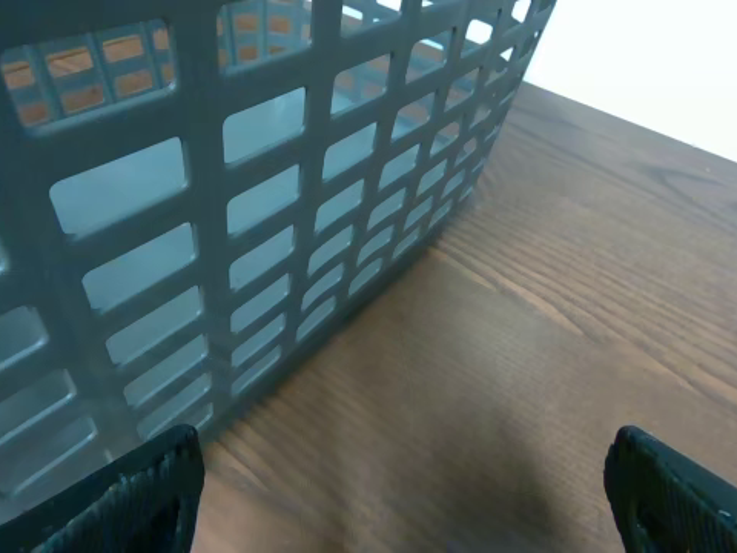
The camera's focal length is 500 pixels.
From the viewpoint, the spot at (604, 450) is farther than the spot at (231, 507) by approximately 3.5 cm.
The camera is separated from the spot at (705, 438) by 26.0 cm.
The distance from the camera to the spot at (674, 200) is 42.6 cm.
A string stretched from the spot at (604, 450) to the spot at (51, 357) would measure 24.7 cm.
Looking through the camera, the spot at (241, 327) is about 17.4 cm away.
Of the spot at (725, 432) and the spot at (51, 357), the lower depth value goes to the spot at (51, 357).
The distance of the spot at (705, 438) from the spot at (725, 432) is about 1.6 cm.
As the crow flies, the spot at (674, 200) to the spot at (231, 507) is 42.7 cm.
